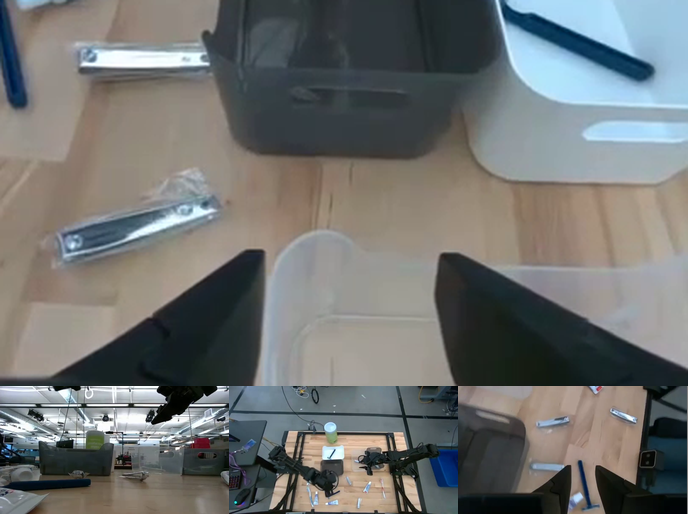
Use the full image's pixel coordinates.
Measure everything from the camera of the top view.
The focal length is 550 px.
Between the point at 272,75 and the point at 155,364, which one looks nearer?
the point at 155,364

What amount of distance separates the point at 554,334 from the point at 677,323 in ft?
0.852

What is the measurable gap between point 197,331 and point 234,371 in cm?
1.3

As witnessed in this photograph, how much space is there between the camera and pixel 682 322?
0.944 feet

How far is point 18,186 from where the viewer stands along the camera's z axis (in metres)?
0.282

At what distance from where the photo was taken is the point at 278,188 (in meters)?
0.299

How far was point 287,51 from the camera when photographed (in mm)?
347

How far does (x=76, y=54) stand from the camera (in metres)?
0.329

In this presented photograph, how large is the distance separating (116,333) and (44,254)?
0.057 metres

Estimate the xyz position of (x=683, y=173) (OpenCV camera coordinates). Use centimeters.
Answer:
(20.0, -1.2, 33.4)

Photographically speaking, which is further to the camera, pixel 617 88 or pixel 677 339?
pixel 617 88

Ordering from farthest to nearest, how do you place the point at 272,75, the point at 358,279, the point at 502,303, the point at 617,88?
the point at 617,88, the point at 358,279, the point at 272,75, the point at 502,303

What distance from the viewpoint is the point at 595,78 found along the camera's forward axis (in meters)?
0.357

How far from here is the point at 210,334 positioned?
6.9cm

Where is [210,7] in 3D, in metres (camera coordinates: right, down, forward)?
(-0.089, -0.124, 0.360)

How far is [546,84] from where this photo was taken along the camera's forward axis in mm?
352

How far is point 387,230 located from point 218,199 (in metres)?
0.092
